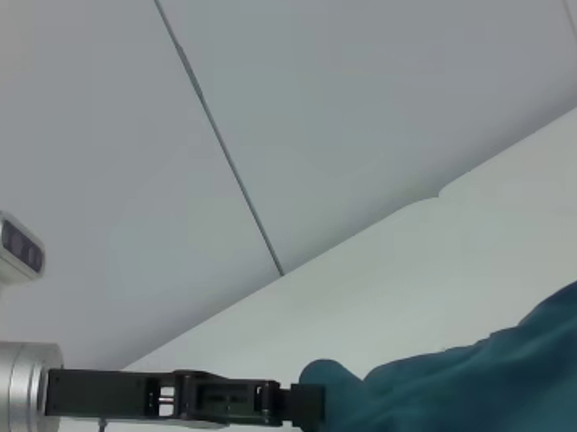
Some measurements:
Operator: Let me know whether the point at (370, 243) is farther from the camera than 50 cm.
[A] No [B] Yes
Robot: [B] Yes
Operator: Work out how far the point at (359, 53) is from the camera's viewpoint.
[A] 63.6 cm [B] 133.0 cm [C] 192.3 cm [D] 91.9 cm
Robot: [D] 91.9 cm
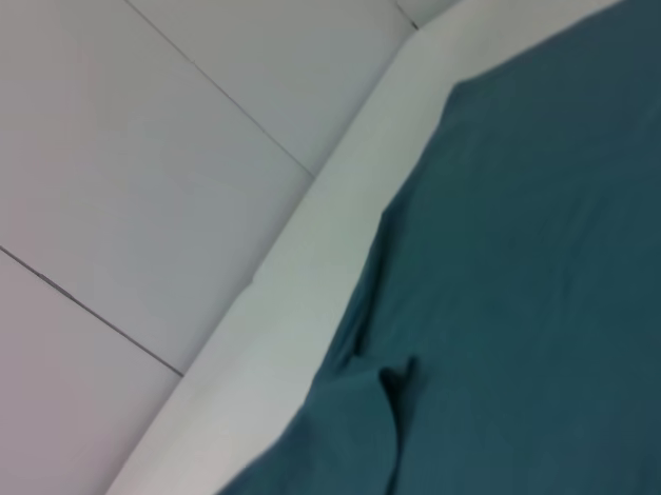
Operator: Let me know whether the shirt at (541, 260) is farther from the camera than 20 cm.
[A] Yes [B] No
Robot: [A] Yes
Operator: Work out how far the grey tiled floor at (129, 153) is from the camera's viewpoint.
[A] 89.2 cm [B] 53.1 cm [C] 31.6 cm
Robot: [A] 89.2 cm
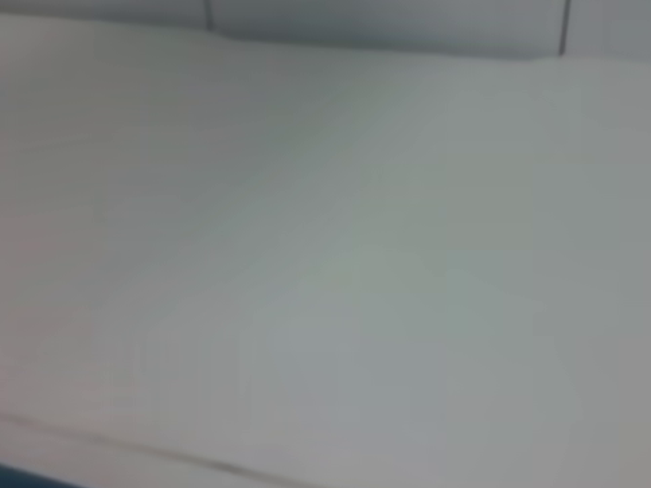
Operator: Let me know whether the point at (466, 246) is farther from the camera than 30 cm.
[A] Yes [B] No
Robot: [A] Yes
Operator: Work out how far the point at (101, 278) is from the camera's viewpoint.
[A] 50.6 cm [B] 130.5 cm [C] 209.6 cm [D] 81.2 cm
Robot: [A] 50.6 cm
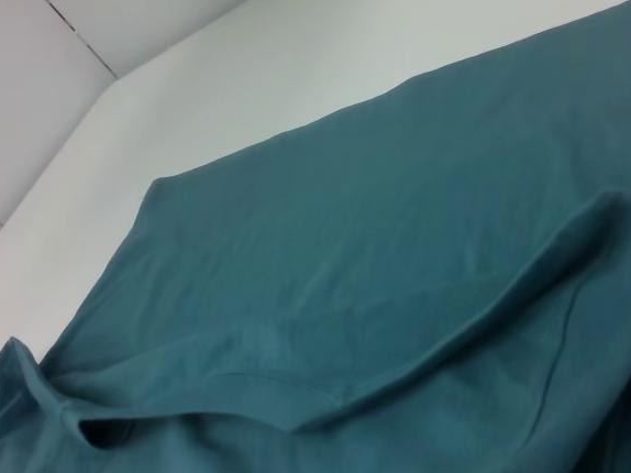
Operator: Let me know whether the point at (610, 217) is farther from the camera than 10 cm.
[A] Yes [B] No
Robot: [A] Yes
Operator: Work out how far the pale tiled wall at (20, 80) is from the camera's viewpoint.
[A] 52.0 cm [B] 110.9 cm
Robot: [B] 110.9 cm
